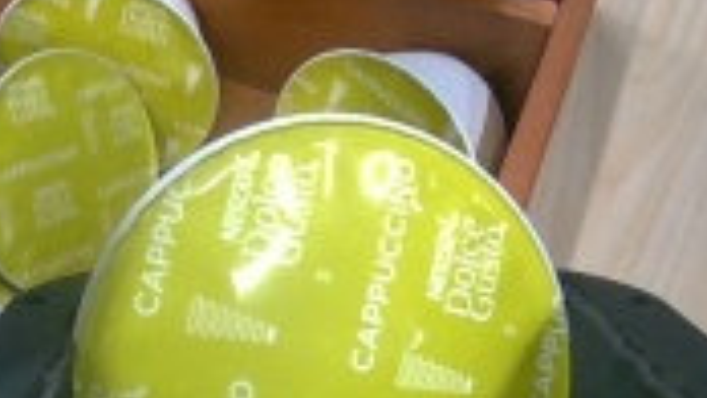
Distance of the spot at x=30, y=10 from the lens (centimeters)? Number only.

19.2

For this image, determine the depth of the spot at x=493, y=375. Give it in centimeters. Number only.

8.7

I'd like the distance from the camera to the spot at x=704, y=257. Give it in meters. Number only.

0.225

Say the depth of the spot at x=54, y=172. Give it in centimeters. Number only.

17.9

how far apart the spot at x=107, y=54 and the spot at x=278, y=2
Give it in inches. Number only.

1.7

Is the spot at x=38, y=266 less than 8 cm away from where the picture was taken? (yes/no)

No.

